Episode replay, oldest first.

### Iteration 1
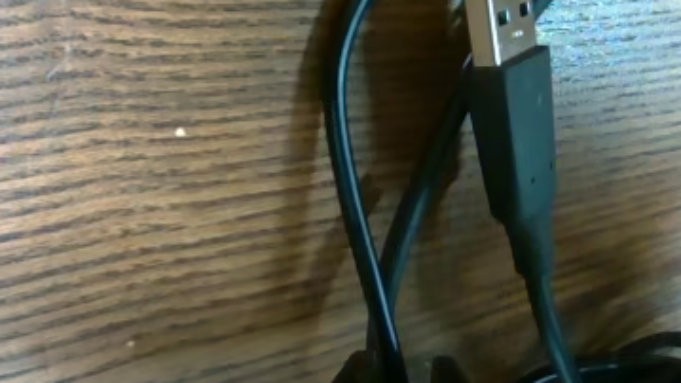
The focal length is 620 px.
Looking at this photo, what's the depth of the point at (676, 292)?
148 mm
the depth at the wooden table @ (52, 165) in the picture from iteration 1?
83 mm

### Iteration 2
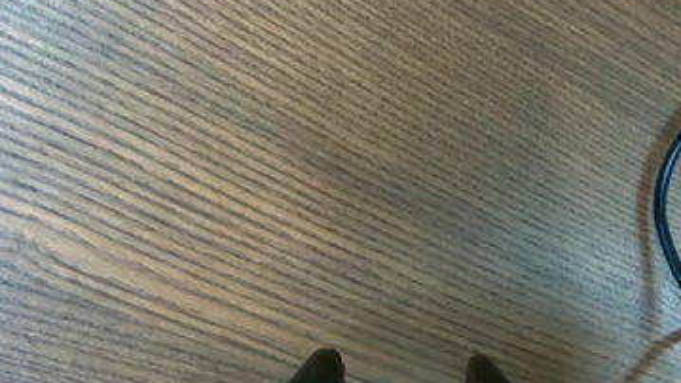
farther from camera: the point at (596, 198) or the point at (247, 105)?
The point at (596, 198)
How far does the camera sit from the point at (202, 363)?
156 mm
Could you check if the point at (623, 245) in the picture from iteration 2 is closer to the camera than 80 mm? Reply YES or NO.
NO

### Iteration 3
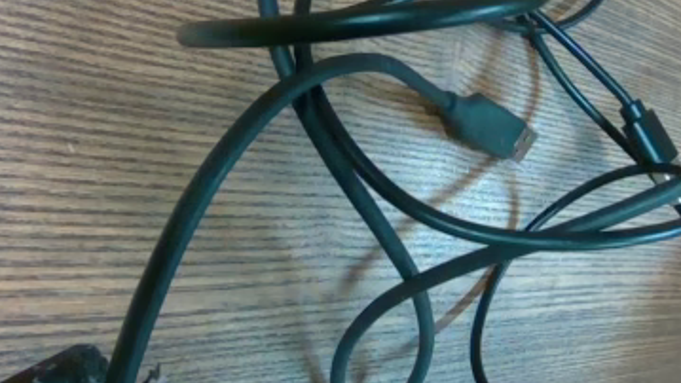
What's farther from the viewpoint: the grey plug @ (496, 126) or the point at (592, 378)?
The point at (592, 378)
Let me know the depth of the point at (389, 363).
189 mm
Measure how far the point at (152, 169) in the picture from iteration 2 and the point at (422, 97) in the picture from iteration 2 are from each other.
66 mm
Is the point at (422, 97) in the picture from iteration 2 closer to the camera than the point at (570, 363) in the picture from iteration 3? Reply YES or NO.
YES
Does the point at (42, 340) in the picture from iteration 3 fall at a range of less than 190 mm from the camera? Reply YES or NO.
YES
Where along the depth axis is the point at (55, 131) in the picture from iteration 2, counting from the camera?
138 mm
